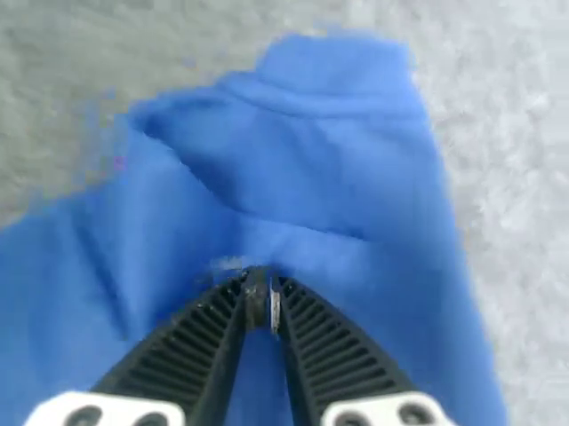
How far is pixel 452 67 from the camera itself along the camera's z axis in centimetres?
16.0

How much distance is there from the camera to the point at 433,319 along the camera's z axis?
15.1 cm

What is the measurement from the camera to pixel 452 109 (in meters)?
0.161

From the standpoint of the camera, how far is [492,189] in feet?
0.547

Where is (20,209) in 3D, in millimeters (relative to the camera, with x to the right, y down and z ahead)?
(-82, -1, 122)

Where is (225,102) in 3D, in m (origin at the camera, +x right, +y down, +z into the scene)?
(-0.023, -0.038, 0.137)

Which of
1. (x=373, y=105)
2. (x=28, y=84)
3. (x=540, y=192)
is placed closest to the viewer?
(x=28, y=84)

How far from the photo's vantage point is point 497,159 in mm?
167

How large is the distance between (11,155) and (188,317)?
7.5cm

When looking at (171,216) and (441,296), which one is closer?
(171,216)

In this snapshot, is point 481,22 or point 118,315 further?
point 481,22

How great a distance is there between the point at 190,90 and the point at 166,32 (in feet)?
0.064

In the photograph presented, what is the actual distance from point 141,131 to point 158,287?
5.0 cm

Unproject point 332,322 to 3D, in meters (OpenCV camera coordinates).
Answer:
(0.010, 0.028, 0.104)

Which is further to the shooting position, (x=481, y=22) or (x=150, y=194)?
(x=481, y=22)

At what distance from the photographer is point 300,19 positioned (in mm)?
143

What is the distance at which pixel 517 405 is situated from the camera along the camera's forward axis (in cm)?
17.2

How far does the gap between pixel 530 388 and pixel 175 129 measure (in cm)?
18.0

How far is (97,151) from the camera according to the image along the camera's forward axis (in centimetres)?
12.7

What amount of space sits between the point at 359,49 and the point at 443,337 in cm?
11.3

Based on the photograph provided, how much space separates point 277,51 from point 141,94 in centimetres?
4.9

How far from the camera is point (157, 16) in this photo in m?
0.131

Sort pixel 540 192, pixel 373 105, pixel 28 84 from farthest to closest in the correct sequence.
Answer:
pixel 540 192 → pixel 373 105 → pixel 28 84
